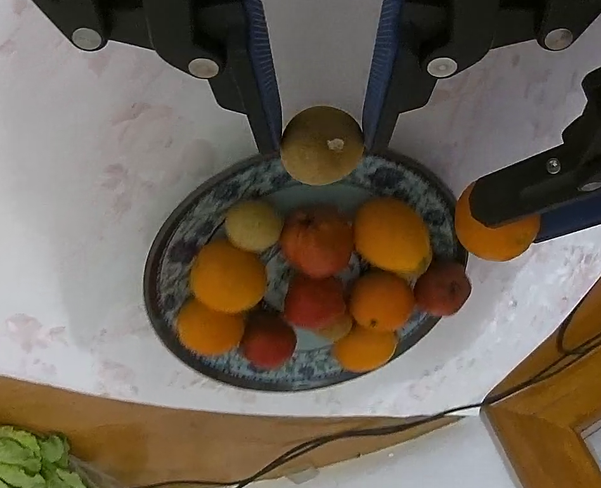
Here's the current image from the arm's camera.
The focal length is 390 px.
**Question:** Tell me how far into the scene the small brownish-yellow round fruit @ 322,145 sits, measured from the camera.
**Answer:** ~11.6 centimetres

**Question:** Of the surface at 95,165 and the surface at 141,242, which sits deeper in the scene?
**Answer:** the surface at 141,242

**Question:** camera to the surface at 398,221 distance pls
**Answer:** ~16.9 centimetres

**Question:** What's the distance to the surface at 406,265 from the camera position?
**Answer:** ~17.0 centimetres

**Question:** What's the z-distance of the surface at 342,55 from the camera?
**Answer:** ~14.9 centimetres

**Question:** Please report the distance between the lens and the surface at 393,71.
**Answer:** ~8.1 centimetres

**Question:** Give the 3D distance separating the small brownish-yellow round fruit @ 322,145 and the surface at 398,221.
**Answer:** ~6.8 centimetres

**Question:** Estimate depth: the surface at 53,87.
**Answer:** ~13.1 centimetres

